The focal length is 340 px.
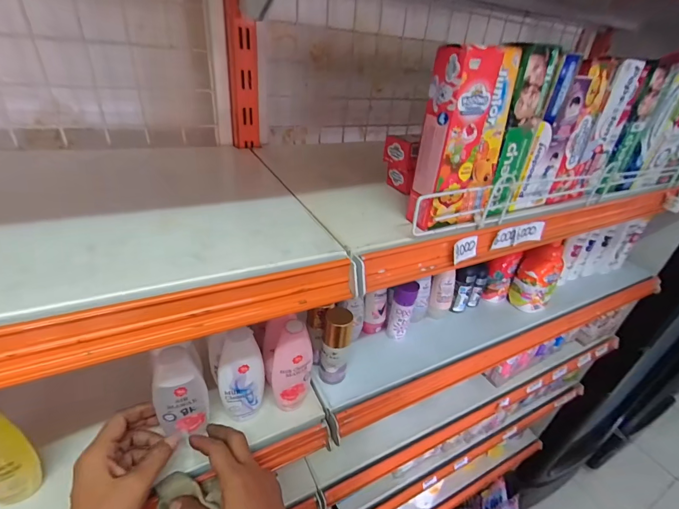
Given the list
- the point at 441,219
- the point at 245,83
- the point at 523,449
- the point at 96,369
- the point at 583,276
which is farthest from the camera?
the point at 523,449

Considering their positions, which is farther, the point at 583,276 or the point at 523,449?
the point at 523,449

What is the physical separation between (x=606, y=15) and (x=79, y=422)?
4.377 feet

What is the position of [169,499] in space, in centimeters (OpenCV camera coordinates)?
(-16.5, 23.8, 32.9)

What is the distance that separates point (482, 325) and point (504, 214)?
35.6 cm

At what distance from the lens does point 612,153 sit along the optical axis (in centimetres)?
47.3

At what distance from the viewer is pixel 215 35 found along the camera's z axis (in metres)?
0.475

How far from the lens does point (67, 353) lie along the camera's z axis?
0.682 feet

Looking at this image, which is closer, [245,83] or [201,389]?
[201,389]

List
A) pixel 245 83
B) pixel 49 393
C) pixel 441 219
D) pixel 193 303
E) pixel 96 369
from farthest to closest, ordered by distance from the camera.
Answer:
1. pixel 245 83
2. pixel 96 369
3. pixel 49 393
4. pixel 441 219
5. pixel 193 303

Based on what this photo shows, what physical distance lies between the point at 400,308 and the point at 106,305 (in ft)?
1.280

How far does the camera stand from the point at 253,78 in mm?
499

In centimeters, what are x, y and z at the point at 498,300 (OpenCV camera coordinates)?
(30.8, 9.0, 65.9)

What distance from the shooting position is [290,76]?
26.77 inches

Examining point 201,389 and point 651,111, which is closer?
point 201,389

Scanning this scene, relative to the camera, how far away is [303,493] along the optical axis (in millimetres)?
544

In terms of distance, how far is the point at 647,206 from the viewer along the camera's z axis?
567 millimetres

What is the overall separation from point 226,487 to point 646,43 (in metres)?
1.148

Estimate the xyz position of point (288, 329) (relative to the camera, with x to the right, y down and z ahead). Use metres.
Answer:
(-0.054, 0.080, 0.363)

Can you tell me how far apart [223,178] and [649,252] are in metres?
0.997

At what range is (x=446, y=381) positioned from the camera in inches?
21.29

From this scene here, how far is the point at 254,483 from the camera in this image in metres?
0.331

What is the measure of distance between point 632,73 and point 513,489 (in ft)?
5.164
